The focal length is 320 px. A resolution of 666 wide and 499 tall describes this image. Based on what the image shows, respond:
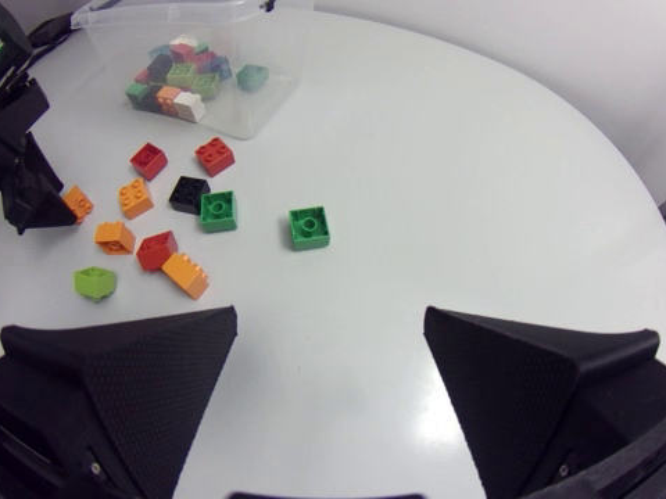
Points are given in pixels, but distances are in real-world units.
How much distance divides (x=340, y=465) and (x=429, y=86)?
480 millimetres

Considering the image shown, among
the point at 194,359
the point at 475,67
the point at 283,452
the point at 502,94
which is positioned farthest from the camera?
the point at 475,67

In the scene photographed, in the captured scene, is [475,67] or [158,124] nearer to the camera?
[158,124]

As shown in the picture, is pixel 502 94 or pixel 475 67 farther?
pixel 475 67

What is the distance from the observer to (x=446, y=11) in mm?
445

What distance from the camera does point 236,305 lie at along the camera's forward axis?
261 mm

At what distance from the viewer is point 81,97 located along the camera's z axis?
0.378 metres

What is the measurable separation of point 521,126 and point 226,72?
1.362 ft

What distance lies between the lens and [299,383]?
23.8cm

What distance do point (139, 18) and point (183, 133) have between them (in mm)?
168

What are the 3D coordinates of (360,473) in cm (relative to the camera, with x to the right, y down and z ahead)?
(2.1, 18.2, 20.8)

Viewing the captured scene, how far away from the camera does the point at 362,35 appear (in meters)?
0.467

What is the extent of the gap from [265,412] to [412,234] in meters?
0.210

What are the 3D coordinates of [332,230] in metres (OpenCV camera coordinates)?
(-0.001, -0.018, 0.297)

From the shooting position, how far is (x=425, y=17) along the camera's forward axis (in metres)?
0.471

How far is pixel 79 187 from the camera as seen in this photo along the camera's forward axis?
30.0 centimetres

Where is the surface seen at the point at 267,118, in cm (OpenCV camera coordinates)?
(-7.8, -15.4, 34.4)

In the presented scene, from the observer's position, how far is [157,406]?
0.187ft

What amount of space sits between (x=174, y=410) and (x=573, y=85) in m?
0.772

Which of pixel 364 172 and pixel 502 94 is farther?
pixel 502 94

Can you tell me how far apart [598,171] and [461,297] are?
15.15 inches

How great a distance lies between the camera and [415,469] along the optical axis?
21.0 centimetres

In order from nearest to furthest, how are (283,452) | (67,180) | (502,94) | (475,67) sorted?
(283,452)
(67,180)
(502,94)
(475,67)
